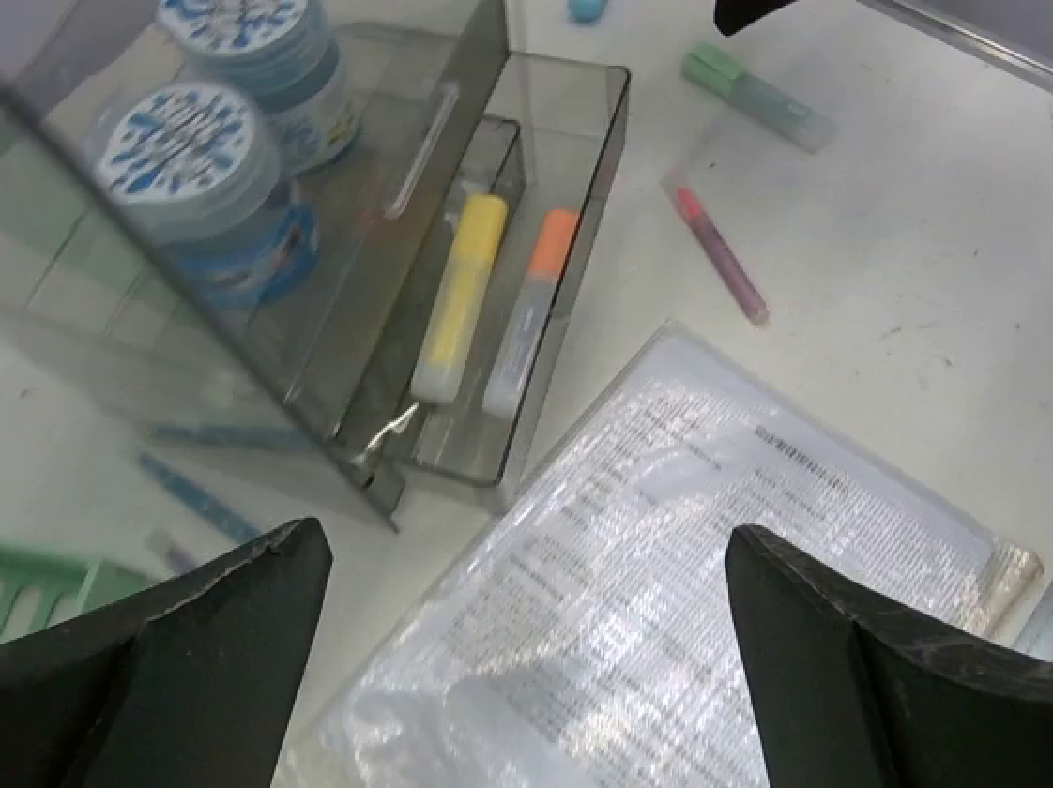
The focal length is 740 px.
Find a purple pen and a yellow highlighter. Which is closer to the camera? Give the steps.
Purple pen: at (695, 214), depth ≈ 46.7 cm
Yellow highlighter: at (481, 224), depth ≈ 38.9 cm
Comparison: 38.9 < 46.7
Closer to the camera: yellow highlighter
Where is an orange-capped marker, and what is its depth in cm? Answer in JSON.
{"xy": [528, 323], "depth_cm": 36.8}
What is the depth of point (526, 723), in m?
0.37
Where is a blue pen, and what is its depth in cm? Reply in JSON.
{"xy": [181, 486], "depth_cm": 41.7}
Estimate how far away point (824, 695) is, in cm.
9.6
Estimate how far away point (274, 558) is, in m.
0.13
